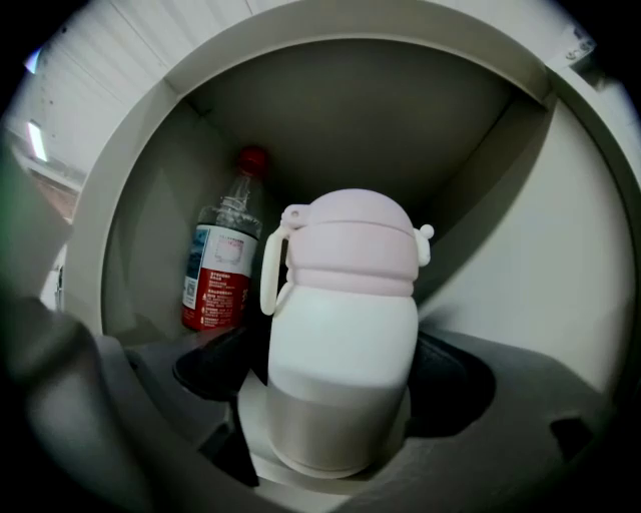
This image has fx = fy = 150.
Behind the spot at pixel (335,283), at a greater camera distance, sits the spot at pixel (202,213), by 6.0 centimeters.
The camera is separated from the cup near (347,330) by 5.2 centimeters.
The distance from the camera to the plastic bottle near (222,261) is 11.2 centimeters.
